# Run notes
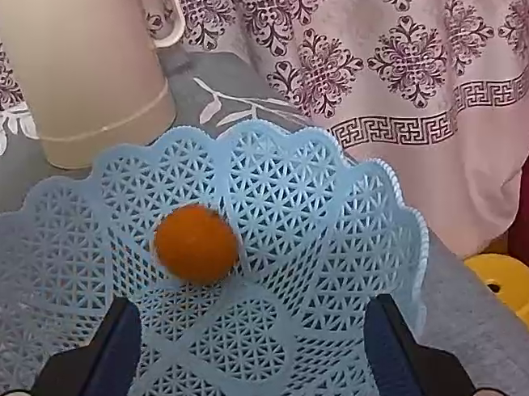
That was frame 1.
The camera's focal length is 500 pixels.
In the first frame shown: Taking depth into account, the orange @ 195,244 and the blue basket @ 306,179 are 6 centimeters apart.
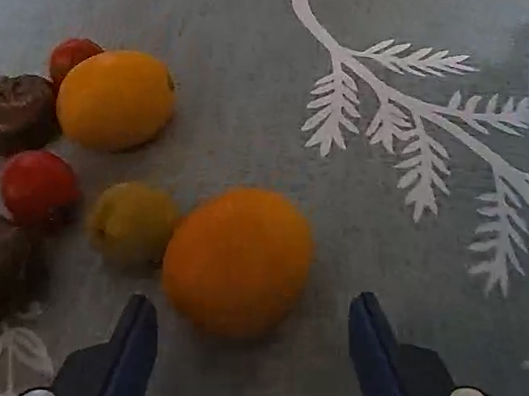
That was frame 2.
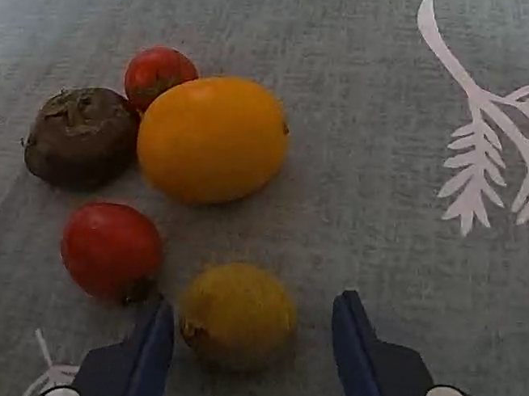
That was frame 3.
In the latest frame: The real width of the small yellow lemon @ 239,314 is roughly 3 centimeters.
